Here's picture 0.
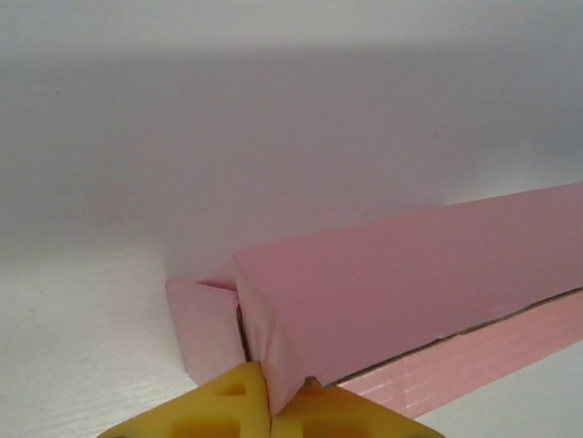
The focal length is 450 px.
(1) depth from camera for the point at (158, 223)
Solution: I'd estimate 17.6 centimetres.
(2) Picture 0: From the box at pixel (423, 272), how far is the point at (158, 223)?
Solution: Around 11.6 centimetres.
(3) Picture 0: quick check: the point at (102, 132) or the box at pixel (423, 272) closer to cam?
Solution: Going with the box at pixel (423, 272).
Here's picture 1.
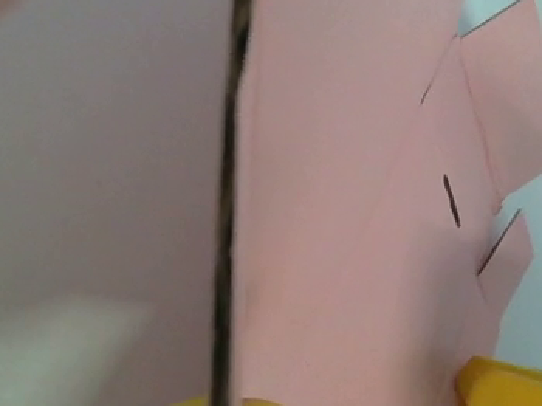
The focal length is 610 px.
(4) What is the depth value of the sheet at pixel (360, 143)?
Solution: Somewhere near 21.9 centimetres.
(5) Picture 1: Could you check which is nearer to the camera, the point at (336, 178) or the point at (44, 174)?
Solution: The point at (44, 174) is the nearer one.
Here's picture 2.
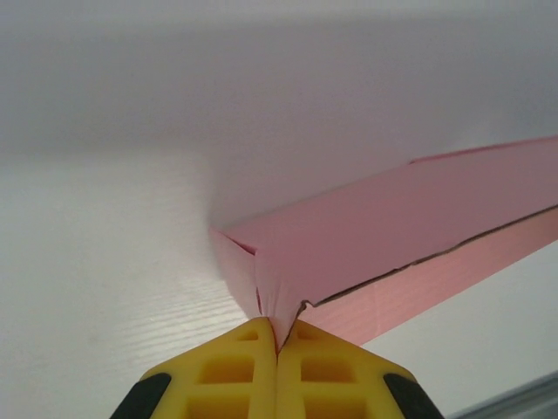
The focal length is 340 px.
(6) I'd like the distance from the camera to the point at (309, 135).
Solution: It's about 21.5 centimetres away.
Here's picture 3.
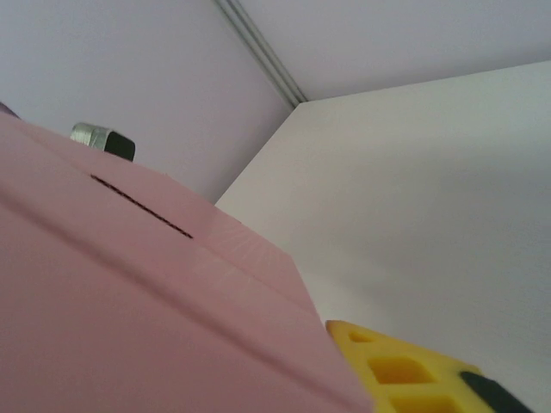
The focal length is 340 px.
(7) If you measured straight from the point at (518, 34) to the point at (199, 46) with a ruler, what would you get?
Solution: The distance is about 54.8 centimetres.
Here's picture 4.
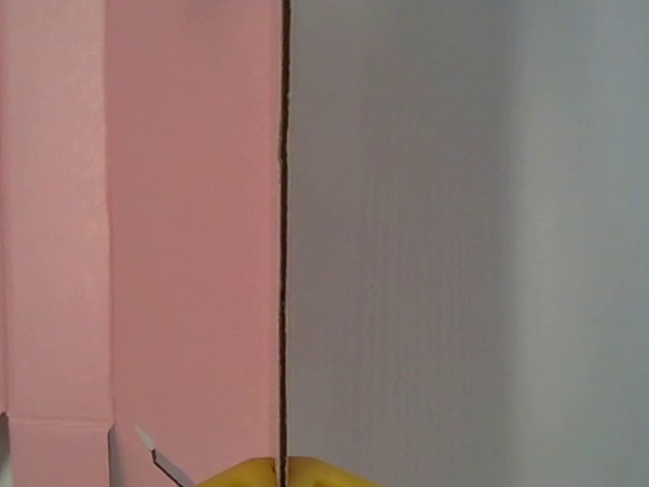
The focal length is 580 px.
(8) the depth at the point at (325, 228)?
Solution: Maybe 23.2 centimetres.
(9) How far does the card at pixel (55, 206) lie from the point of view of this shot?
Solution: It's roughly 19.1 centimetres from the lens.
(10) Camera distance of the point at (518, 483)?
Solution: 22.9 centimetres, roughly.
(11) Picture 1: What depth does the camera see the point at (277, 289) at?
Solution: It's roughly 17.9 centimetres from the lens.
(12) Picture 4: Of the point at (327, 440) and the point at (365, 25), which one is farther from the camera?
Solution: The point at (365, 25) is farther.
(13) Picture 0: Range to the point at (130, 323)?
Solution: About 17.2 centimetres.
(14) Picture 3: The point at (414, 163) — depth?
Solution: The depth is 42.4 centimetres.
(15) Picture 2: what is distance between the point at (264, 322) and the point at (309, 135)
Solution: Estimated: 15.1 centimetres.
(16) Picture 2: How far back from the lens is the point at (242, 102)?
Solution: Estimated at 19.9 centimetres.
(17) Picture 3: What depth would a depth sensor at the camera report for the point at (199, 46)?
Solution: I'd say 68.8 centimetres.
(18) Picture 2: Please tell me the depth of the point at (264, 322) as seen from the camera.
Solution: Approximately 8.6 centimetres.
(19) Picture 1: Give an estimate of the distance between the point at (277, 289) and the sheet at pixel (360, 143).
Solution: Just about 6.8 centimetres.
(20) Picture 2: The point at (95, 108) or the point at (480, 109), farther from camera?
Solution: The more distant is the point at (480, 109).
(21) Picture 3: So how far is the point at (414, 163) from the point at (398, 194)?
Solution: roughly 5.3 centimetres
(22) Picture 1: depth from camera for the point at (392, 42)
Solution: It's roughly 24.4 centimetres from the lens.
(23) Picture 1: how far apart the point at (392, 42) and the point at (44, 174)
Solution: Best guess: 16.4 centimetres.
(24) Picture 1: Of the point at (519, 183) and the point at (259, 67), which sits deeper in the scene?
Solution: The point at (519, 183) is deeper.
